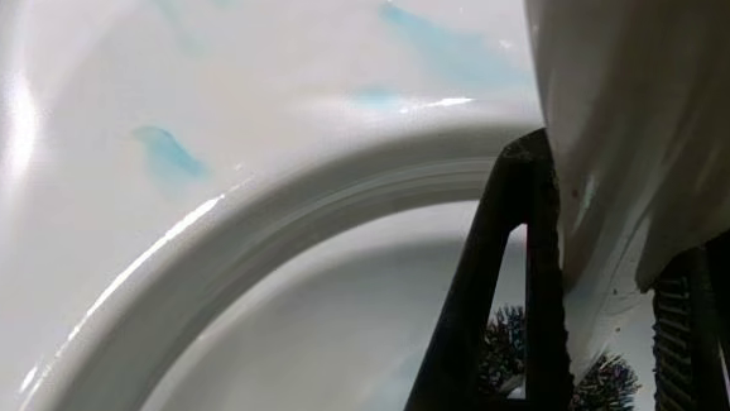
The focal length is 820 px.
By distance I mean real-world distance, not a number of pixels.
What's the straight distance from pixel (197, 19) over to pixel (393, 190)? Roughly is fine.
about 3 inches

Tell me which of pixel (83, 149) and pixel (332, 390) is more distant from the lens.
pixel (332, 390)

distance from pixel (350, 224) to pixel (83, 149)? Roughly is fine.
about 4 inches

